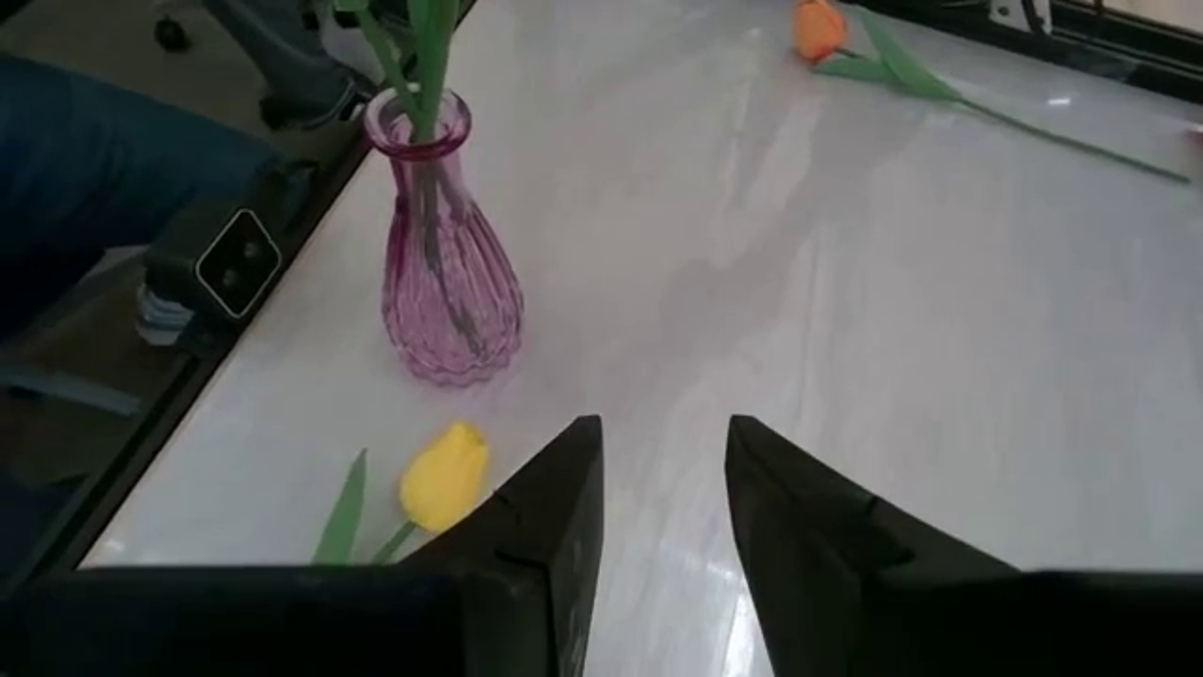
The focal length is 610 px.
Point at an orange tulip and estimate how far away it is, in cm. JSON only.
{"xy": [820, 29], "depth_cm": 47.1}
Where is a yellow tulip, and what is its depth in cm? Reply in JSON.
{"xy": [446, 476], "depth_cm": 26.4}
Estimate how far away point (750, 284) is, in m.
0.374
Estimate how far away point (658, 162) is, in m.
0.419
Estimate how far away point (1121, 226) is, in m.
0.436
